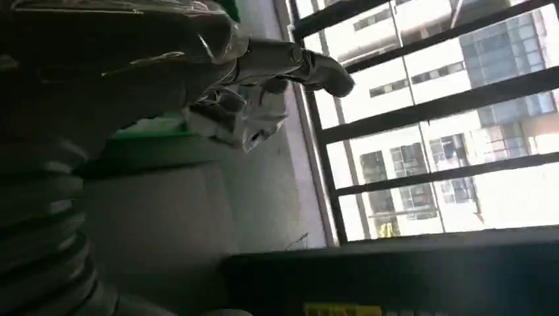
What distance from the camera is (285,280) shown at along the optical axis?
0.357m

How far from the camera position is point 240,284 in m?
0.394

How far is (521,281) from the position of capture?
244 mm

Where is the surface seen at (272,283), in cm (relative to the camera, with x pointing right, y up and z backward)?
(-1.5, -16.2, -36.7)

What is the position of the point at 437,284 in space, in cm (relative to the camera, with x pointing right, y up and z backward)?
(15.0, -12.3, -27.5)

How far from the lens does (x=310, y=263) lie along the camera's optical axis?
34.1 centimetres

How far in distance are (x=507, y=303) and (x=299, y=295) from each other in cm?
21.0

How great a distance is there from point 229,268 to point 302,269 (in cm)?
12.0

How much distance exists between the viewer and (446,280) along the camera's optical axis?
0.271 metres

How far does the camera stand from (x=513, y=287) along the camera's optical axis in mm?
246

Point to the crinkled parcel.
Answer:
(237, 122)

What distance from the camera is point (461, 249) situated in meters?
0.266

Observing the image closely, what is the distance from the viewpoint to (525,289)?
243 mm
